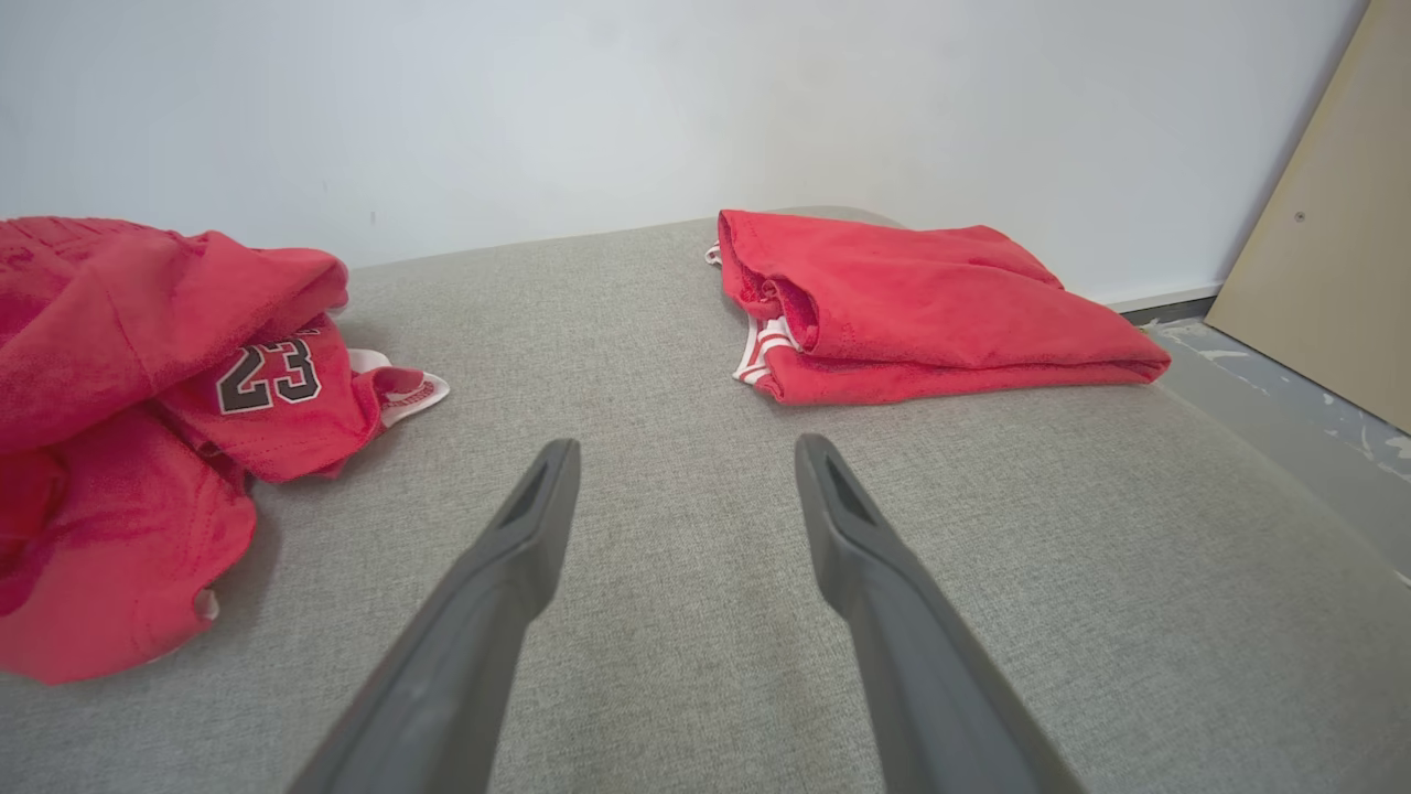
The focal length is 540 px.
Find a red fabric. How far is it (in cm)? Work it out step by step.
Location: (928, 312)
Opposite edges: (740, 306), (1139, 331)
Span in pixels = √((1139 - 740)² + (331 - 306)²) = 400 px
Actual span ≈ 20.9 cm
Distance from the camera = focal length · actual span / span in pixels = 540 · 20.9 / 400 = 28.2 cm
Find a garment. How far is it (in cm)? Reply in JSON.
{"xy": [183, 378], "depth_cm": 18.3}
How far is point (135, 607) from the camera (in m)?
0.16
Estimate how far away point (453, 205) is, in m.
0.57
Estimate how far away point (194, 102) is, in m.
0.46
